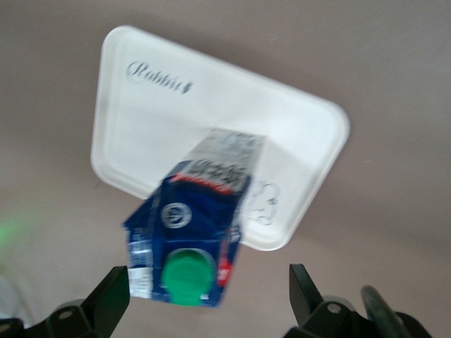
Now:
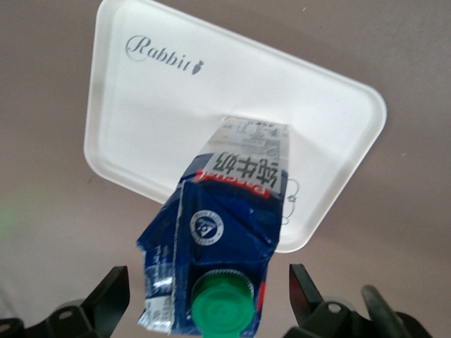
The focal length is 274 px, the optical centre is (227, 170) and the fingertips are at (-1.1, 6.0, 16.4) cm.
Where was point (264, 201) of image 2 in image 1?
[222, 197]
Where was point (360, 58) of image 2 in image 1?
[323, 78]
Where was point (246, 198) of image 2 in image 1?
[208, 194]
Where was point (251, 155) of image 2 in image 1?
[224, 161]
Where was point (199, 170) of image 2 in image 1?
[177, 173]
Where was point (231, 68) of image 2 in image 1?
[215, 88]
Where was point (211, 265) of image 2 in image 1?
[178, 244]
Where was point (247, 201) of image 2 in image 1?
[209, 197]
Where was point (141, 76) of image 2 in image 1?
[139, 95]
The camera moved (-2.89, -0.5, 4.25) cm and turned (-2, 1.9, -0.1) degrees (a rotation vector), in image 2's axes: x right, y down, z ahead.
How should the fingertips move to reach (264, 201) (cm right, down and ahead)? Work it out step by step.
In image 1: (222, 197)
Lens distortion: small
With the camera's turn undone = (222, 197) rotated by (2, -1.9, 0.1) degrees = (213, 187)
Disparity in x = 213 - 264 = -51 px
Pixels from centre = 213 - 227 = -14 px
Depth = (focal length * move right - pixels from centre * move ahead) / disparity = (274 * (-2.89) - (-14) * 4.25) / (-51) = (-791.86 - (-59.5)) / (-51) = -732.36 / (-51) = 14.4 cm
Right of the camera = (x - centre x) * depth / focal length = (264 - 227) * 14.4 / 274 = 1.9 cm
Down from the camera = (y - centre y) * depth / focal length = (201 - 170) * 14.4 / 274 = 1.6 cm
Offset = (right, down, depth) - fingertips = (1.9, 1.6, 14.4) - (-1.1, 6.0, 16.4) = (3.0, -4.4, -2.0) cm
If I closed now, would that point be between the fingertips? no
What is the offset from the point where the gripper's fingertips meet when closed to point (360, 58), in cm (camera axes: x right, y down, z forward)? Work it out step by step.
In image 1: (323, 78)
Lens distortion: small
With the camera's turn undone = (323, 78) rotated by (2, -1.9, 0.1) degrees = (314, 68)
Disparity in x = 314 - 360 = -46 px
Pixels from centre = 314 - 227 = 87 px
Depth = (focal length * move right - pixels from centre * move ahead) / disparity = (274 * (-2.89) - 87 * 4.25) / (-46) = (-791.86 - 369.75) / (-46) = -1161.61 / (-46) = 25.3 cm
Right of the camera ~ 12.4 cm
Down from the camera ~ -10.5 cm
Offset = (right, down, depth) - fingertips = (12.4, -10.5, 25.3) - (-1.1, 6.0, 16.4) = (13.5, -16.5, 8.9) cm
If I closed now, would that point be between the fingertips? no
